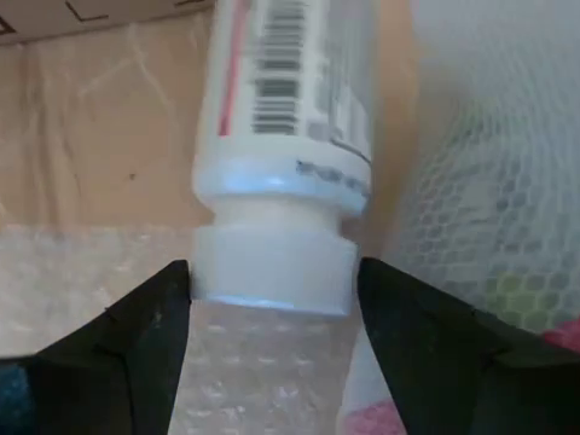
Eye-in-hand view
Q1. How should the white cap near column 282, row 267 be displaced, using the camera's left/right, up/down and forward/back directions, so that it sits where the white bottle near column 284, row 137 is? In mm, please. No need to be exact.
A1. right by 1 millimetre, up by 30 millimetres, forward by 1 millimetre

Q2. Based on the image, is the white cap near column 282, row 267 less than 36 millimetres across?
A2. yes

